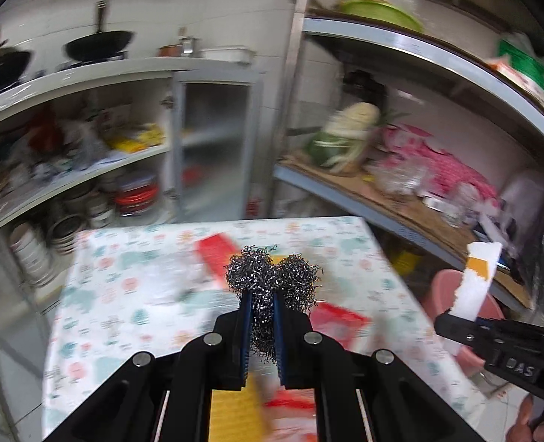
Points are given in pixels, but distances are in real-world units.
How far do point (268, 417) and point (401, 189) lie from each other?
0.50 m

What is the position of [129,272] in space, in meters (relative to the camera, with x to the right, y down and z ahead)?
(-0.195, 0.068, 0.268)

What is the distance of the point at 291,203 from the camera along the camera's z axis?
69.9 centimetres

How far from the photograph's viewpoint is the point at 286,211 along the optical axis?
701 millimetres

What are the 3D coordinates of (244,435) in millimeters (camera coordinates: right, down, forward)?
(-19, 165, 121)

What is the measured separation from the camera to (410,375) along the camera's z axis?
49 millimetres

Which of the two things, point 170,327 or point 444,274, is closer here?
point 170,327

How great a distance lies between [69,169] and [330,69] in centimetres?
108.0

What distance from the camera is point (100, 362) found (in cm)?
15.8

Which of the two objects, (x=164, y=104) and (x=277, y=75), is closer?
(x=164, y=104)

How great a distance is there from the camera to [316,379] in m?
0.06

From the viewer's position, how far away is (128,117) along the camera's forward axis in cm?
93.5

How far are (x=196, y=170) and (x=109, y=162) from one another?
347 mm

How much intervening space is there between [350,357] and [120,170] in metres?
1.20

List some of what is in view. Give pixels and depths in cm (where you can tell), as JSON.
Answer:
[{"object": "bin", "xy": [449, 294], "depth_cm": 37.1}, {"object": "patterned table", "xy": [122, 282], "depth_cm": 25.0}, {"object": "strip", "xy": [477, 279]}, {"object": "grey steel wool scourer", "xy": [274, 279], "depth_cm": 11.9}]

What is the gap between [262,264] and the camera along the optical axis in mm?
124

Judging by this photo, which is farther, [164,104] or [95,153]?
[164,104]

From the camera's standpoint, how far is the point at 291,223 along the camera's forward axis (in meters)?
0.41
